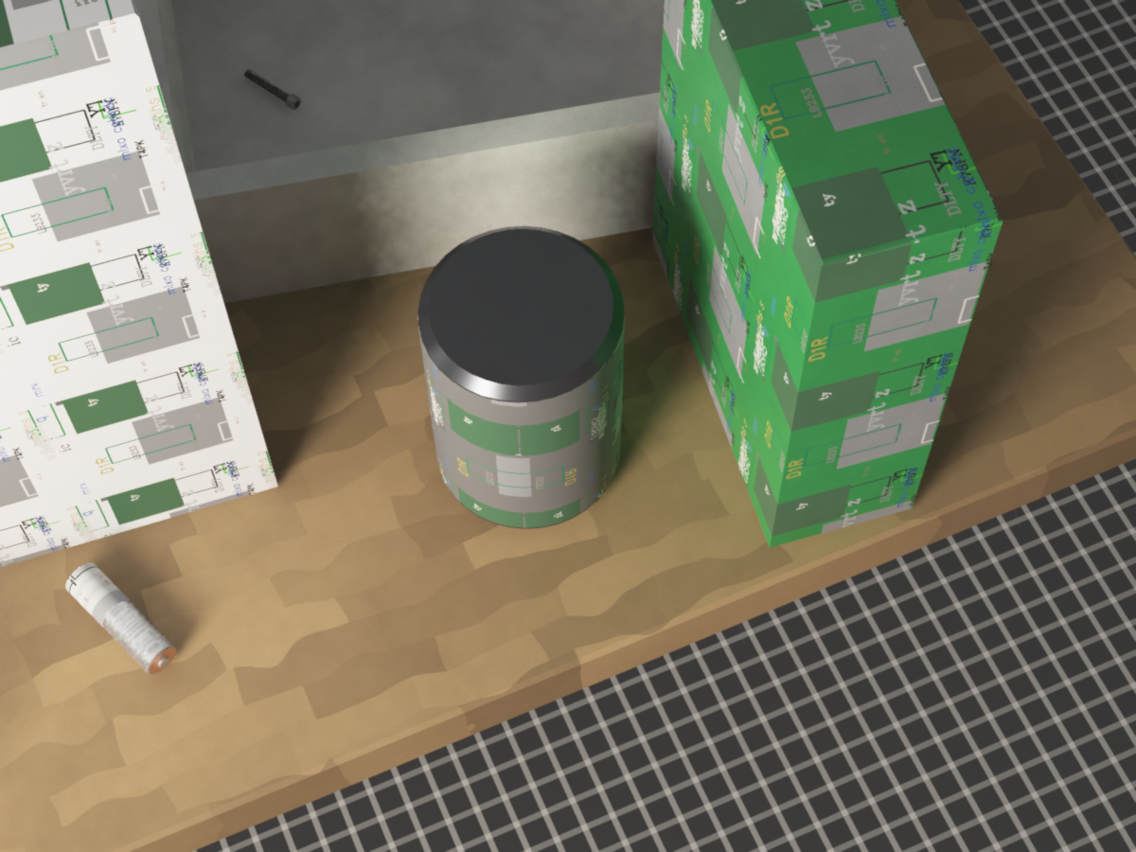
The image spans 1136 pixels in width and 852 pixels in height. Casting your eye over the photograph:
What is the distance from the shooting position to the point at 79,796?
29.33 inches

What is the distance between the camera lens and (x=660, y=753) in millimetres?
1743

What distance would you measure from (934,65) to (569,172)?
0.643ft

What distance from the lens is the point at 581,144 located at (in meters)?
0.803

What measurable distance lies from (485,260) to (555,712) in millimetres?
1081

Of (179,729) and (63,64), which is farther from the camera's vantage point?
(179,729)

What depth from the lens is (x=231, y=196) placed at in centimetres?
78.6

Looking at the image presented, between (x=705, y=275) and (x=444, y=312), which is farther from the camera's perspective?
(x=705, y=275)

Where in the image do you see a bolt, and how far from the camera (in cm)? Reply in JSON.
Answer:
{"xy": [275, 90], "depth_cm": 89.4}

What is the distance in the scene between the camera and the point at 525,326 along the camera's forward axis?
28.06 inches

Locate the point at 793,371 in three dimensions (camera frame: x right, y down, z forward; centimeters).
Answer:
(7.6, -1.8, 68.2)

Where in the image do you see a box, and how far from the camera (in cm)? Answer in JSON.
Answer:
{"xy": [817, 246], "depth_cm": 61.8}

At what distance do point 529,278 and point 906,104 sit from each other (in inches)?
6.04

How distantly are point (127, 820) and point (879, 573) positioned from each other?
1.171 m

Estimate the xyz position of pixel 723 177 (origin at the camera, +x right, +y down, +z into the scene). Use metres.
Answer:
(0.055, -0.087, 0.708)

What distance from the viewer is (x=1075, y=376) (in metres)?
0.828

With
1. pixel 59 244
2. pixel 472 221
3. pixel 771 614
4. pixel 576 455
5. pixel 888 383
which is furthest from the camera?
pixel 771 614

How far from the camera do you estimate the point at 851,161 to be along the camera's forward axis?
633mm

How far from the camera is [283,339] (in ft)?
2.755
